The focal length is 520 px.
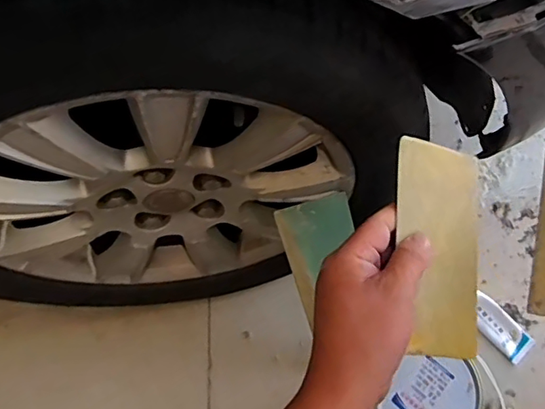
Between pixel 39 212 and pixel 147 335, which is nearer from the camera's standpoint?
pixel 39 212

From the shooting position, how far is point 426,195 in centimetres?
40.4

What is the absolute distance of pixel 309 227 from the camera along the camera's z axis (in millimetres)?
723

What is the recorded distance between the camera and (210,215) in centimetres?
74.0

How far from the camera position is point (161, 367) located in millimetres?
940

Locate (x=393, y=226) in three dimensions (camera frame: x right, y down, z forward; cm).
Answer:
(9.0, 1.7, 38.4)

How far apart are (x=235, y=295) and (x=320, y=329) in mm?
609

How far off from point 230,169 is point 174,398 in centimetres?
47.4

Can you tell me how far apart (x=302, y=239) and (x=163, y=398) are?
387 millimetres

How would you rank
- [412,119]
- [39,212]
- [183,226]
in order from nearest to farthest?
[412,119] → [39,212] → [183,226]

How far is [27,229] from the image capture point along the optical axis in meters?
0.72

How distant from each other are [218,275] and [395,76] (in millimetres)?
523

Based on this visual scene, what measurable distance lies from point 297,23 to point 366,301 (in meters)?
0.24

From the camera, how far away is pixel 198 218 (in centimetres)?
74.6

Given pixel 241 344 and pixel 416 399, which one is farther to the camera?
pixel 241 344

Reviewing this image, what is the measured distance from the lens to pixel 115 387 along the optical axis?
3.083 ft

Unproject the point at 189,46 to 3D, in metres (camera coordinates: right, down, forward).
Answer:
(-0.068, -0.130, 0.436)

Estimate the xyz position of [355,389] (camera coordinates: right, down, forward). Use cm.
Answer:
(5.2, 11.1, 32.5)

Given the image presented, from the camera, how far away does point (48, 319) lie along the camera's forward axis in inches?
38.36

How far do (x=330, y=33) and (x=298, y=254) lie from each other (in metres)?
0.36

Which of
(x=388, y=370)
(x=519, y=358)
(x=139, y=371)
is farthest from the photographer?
(x=139, y=371)

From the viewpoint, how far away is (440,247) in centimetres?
40.2

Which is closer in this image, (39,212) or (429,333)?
(429,333)
